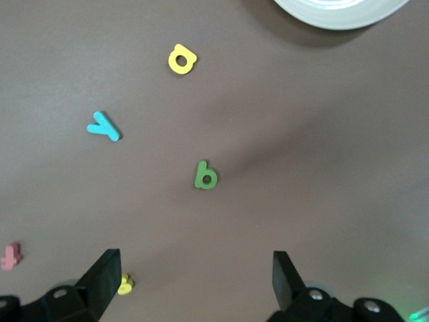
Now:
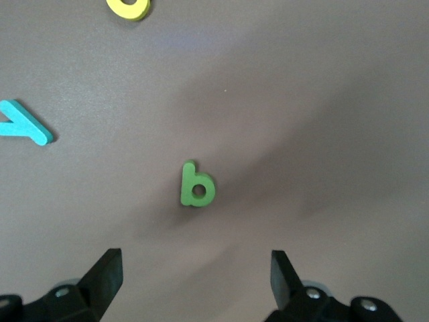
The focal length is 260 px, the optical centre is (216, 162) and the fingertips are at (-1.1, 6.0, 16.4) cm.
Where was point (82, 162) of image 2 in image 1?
[135, 153]
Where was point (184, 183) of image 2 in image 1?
[198, 173]
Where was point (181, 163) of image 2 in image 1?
[198, 161]
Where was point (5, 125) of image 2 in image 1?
[95, 126]
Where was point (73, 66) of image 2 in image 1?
[140, 96]
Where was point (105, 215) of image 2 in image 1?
[144, 189]
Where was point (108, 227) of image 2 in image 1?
[144, 197]
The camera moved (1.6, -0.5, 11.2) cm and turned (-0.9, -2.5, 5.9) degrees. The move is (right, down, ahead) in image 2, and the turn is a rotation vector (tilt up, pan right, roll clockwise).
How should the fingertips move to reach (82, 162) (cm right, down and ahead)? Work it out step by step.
In image 1: (135, 153)
Lens distortion: small
Without the rotation = (135, 153) rotated by (0.9, 2.5, -5.9) degrees = (147, 157)
Shift in x = 147 - 82 = 65 px
Pixels from centre = 147 - 216 = -69 px
Depth = (focal length × move right - pixels from centre × move ahead) / shift = (260 × 1.6 - (-69) × 11.2) / 65 = (416 - (-772.8)) / 65 = 1188.8 / 65 = 18.3 cm
Right of the camera = (x - centre x) × depth / focal length = (82 - 216) × 18.3 / 260 = -9.4 cm
Down from the camera = (y - centre y) × depth / focal length = (162 - 162) × 18.3 / 260 = 0.0 cm
Offset = (right, down, depth) - fingertips = (-9.4, 0.0, 18.3) - (-1.1, 6.0, 16.4) = (-8.3, -6.0, 1.9) cm
Between the fingers? no
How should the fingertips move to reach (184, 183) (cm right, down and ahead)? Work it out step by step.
In image 1: (198, 173)
Lens distortion: small
Without the rotation = (198, 173) rotated by (0.9, 2.5, -5.9) degrees = (210, 170)
Shift in x = 210 - 184 = 26 px
Pixels from centre = 210 - 216 = -6 px
Depth = (focal length × move right - pixels from centre × move ahead) / shift = (260 × 1.6 - (-6) × 11.2) / 26 = (416 - (-67.2)) / 26 = 483.2 / 26 = 18.6 cm
Right of the camera = (x - centre x) × depth / focal length = (184 - 216) × 18.6 / 260 = -2.3 cm
Down from the camera = (y - centre y) × depth / focal length = (183 - 162) × 18.6 / 260 = 1.5 cm
Offset = (right, down, depth) - fingertips = (-2.3, 1.5, 18.6) - (-1.1, 6.0, 16.4) = (-1.2, -4.5, 2.2) cm
Between the fingers? no
